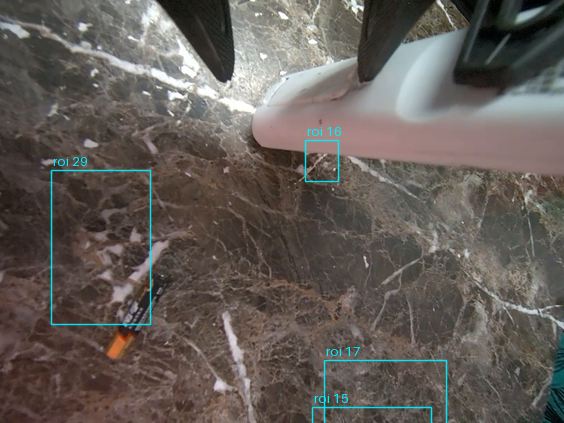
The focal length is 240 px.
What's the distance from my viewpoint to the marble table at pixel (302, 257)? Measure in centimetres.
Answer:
16.9 cm
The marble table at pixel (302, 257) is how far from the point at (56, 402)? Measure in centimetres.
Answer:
14.7 cm
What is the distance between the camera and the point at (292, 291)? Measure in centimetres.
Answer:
16.7 cm
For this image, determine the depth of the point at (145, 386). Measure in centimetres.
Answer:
14.2 cm
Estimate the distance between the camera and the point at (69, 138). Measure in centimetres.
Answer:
13.2 cm
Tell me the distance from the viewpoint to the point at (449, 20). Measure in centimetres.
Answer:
21.3 cm
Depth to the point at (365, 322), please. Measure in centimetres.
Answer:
18.4 cm
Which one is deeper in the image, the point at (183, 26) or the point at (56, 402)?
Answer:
the point at (56, 402)
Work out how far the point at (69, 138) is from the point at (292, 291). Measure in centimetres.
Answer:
15.3 cm
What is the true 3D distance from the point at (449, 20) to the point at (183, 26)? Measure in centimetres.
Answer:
27.1 cm
